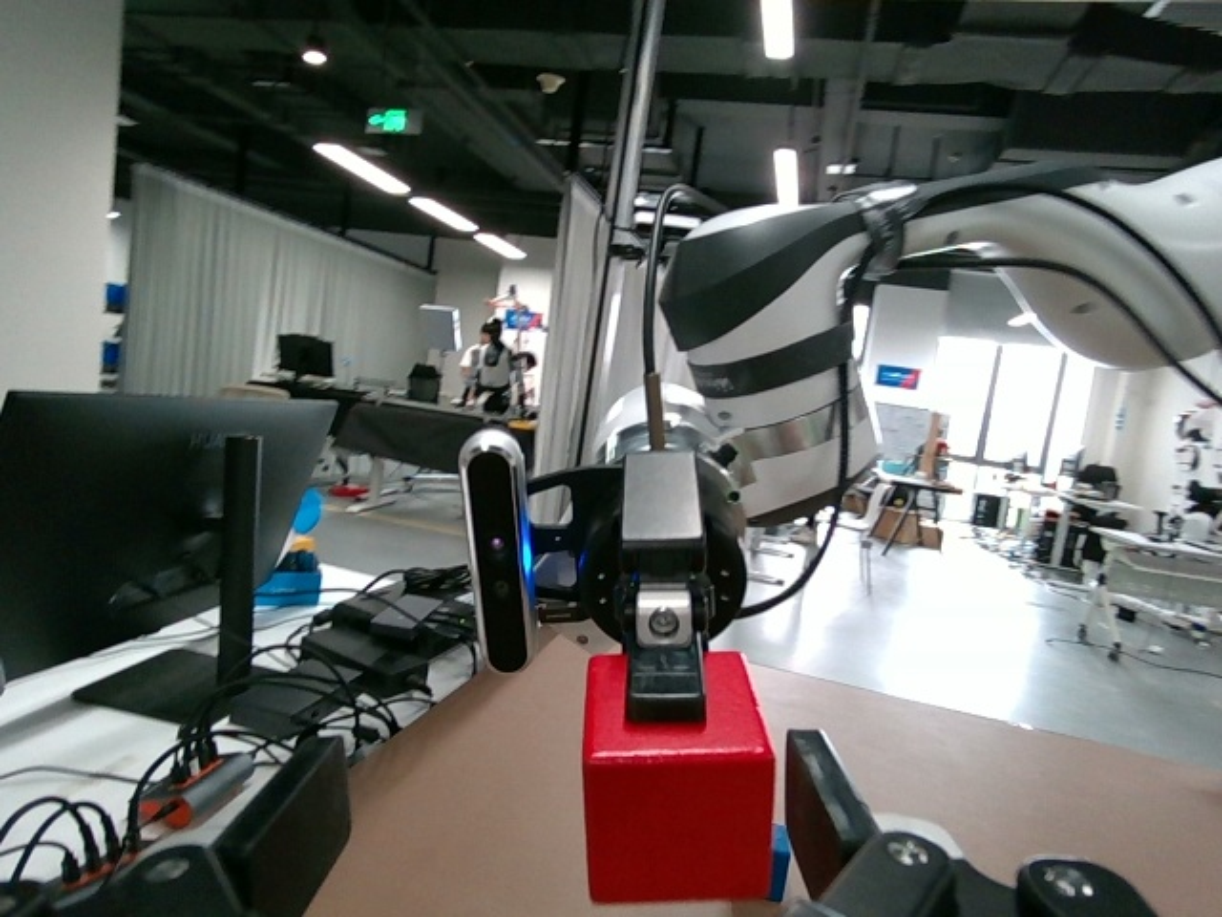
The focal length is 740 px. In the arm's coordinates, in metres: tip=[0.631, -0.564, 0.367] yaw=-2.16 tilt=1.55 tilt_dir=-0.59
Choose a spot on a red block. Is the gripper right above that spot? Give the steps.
Red block: pixel (678, 799)
Spot straight below the gripper: below the picture
Error right in the picture: about 0.040 m
Error up in the picture: about 0.086 m
Picture right, in the arm's axes = (cos(yaw), sin(yaw)) = (cos(-2.16), sin(-2.16)) = (-0.556, -0.831)
Picture up, in the arm's axes = (-sin(yaw), cos(yaw)) = (0.831, -0.556)
Move = error right * picture right + error up * picture up = 0.040 * (-0.556, -0.831) + 0.086 * (0.831, -0.556) = (0.049, -0.081) m
New position = tip + move = (0.631, -0.564) + (0.049, -0.081) = (0.680, -0.645) m
Distance to move = sqrt(0.049^2 + (-0.081)^2) = 0.095 m
Lined up (within 0.02 m)? 0.095 >= 0.02, so no
